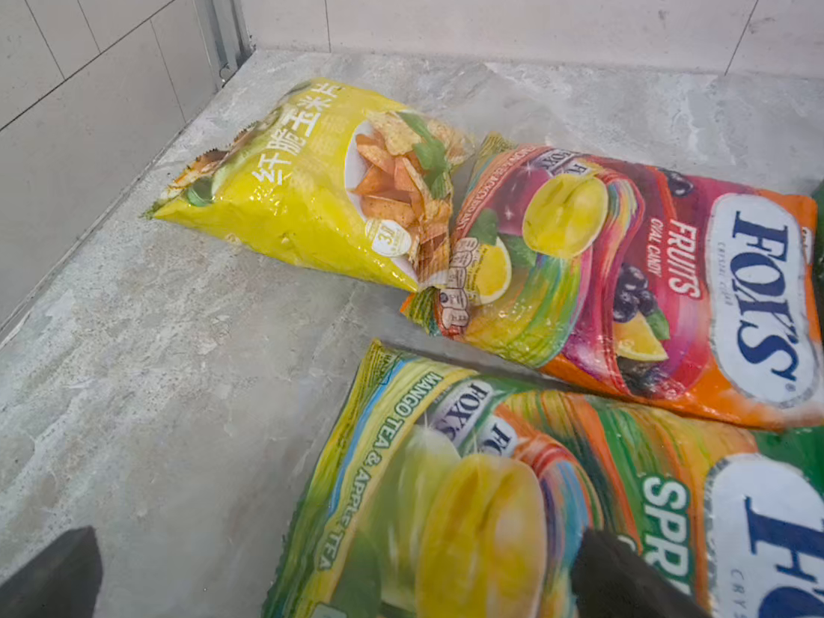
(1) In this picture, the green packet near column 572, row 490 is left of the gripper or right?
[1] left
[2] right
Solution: [2] right
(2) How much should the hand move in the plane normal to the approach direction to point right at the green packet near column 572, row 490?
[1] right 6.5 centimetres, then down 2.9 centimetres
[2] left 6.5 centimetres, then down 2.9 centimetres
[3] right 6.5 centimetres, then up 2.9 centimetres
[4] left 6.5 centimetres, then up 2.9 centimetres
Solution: [1] right 6.5 centimetres, then down 2.9 centimetres
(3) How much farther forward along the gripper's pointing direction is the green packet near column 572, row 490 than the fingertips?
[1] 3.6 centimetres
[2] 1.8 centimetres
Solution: [1] 3.6 centimetres
